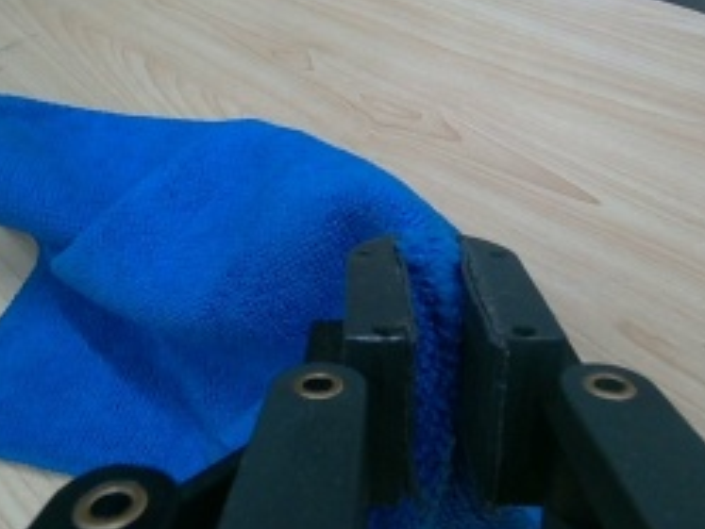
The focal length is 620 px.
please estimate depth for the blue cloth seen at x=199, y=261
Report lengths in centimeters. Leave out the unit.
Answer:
17.5
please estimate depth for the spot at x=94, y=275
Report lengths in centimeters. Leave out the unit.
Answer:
19.5
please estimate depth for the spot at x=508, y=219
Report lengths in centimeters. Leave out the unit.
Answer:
25.9
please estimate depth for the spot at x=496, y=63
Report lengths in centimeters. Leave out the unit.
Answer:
33.4
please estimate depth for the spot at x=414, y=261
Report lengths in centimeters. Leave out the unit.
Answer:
10.4
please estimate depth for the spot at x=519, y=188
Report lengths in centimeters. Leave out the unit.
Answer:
27.0
